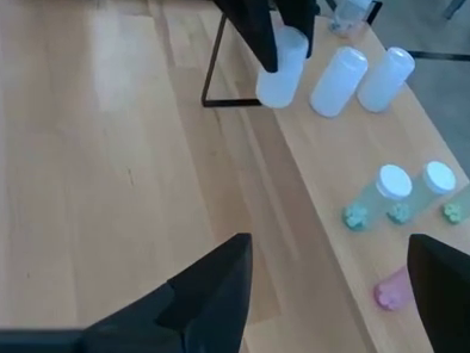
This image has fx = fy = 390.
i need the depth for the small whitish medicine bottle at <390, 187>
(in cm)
27.0 centimeters
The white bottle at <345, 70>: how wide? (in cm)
3.2 centimeters
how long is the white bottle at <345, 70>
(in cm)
6.6 centimeters
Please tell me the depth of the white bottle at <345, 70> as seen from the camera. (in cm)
34.1 centimeters
